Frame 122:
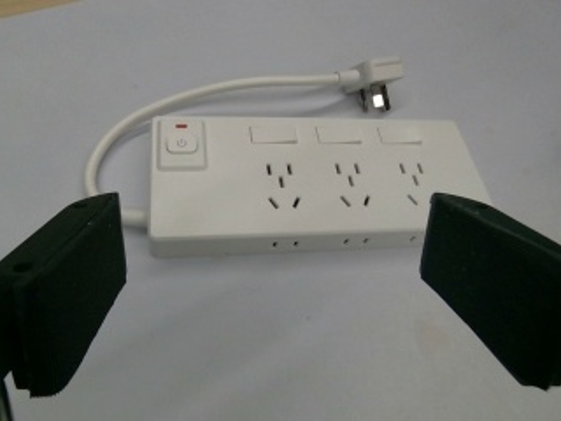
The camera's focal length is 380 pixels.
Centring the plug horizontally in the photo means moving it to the left.
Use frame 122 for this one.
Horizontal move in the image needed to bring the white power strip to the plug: right.
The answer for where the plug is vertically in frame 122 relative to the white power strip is up.
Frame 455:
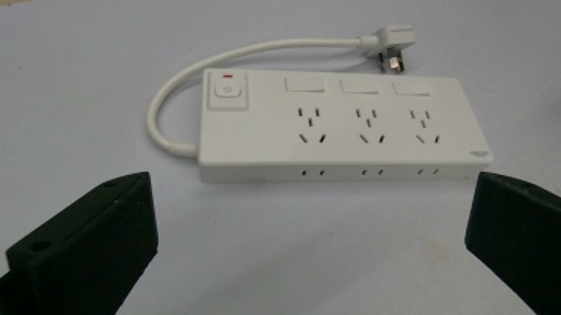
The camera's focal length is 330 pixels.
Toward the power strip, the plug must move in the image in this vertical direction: down.
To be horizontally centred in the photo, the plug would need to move left.
